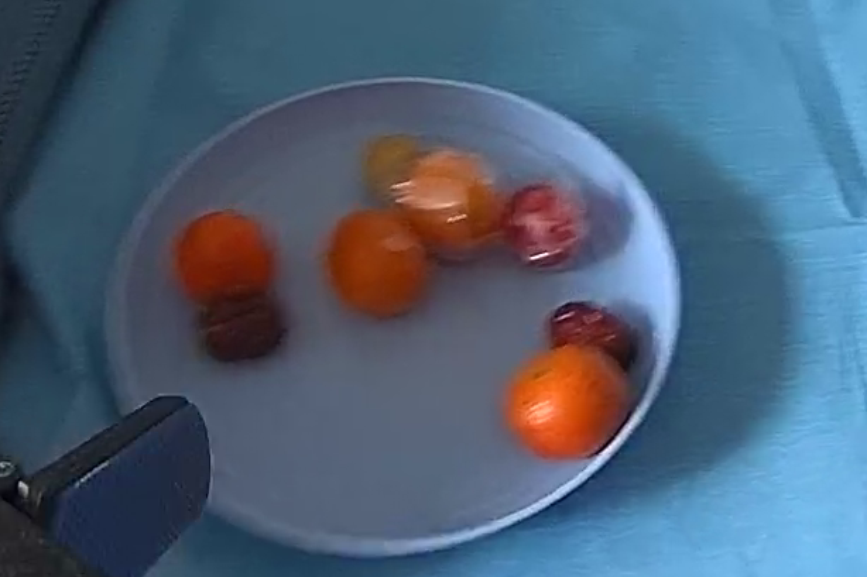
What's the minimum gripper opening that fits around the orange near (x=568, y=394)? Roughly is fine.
About 4 cm
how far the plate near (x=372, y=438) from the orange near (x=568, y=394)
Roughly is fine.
About 7 cm
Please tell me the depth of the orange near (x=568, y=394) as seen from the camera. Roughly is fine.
About 32 cm
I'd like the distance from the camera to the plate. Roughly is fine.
About 34 cm
